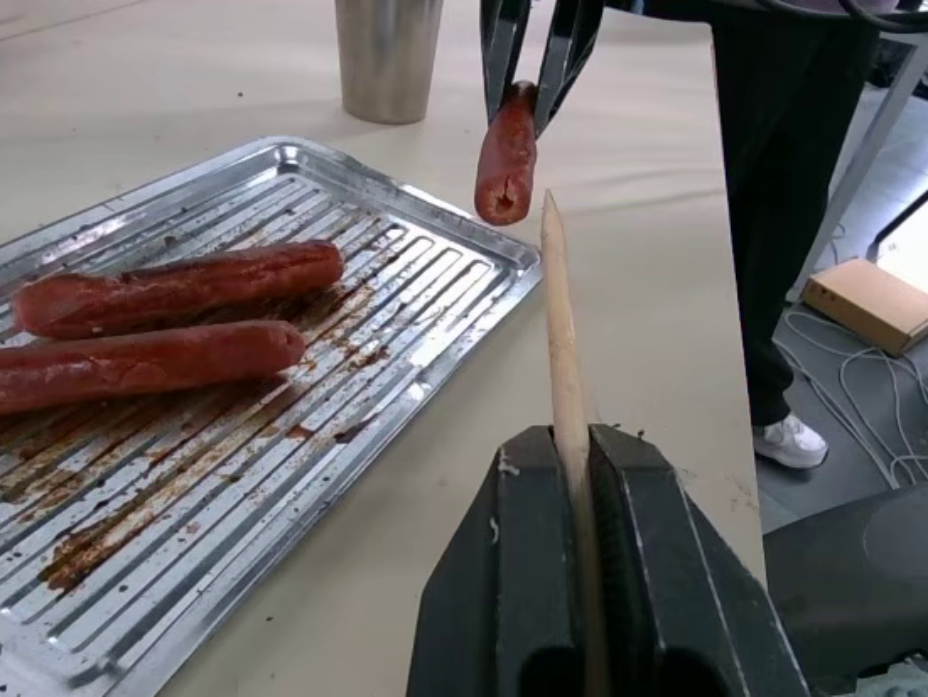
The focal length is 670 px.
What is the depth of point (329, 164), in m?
0.291
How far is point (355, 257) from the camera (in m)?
0.253
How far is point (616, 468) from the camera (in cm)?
7.8
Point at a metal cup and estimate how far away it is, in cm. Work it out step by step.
Position in the image: (388, 56)
Edge pixels: (339, 62), (432, 62)
Size in the image = 432 - 339 = 93 px
Real size ≈ 5.0 cm
Depth = focal length × real size / size in the image = 670 × 5.0 / 93 = 36.0 cm
